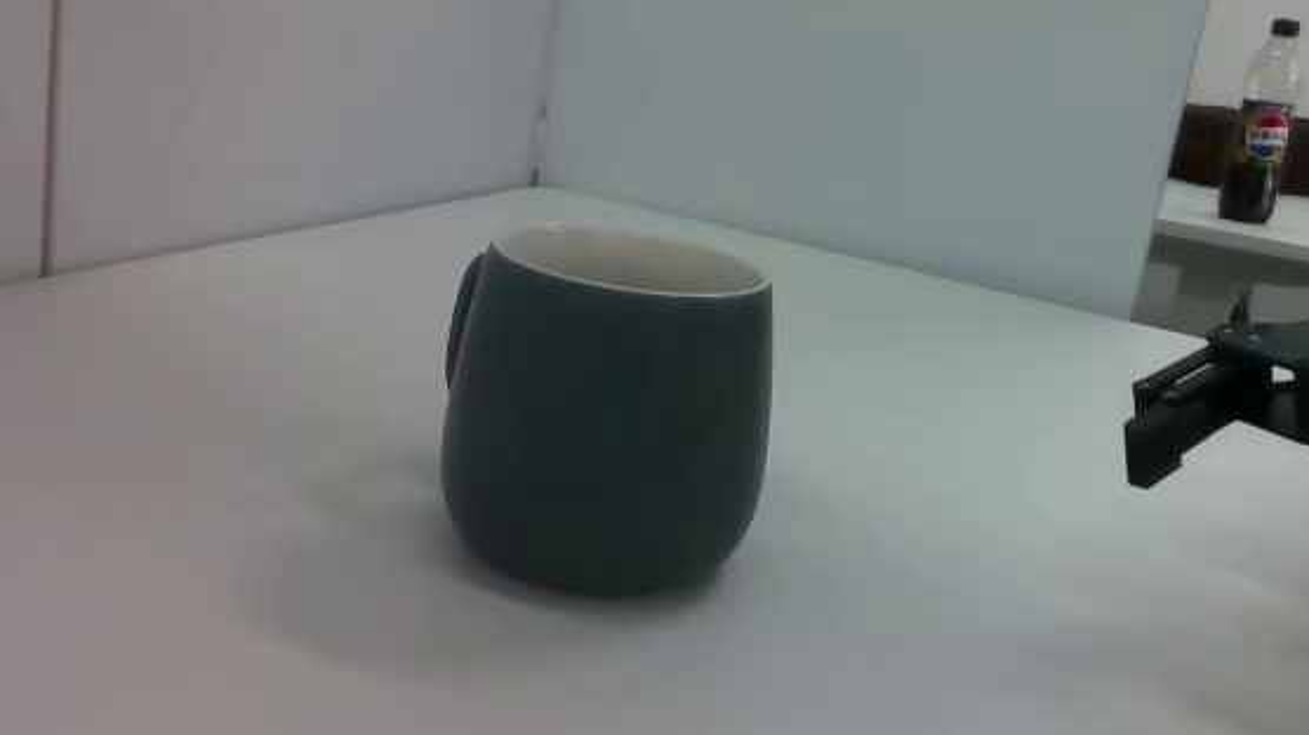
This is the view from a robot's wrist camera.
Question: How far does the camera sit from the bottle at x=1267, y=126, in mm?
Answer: 1671 millimetres.

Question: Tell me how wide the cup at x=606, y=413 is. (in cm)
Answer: 9.1 centimetres.

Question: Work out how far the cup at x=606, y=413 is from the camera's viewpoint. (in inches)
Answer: 14.8 inches.

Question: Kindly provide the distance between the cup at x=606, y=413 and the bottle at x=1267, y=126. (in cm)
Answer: 146.6 centimetres.

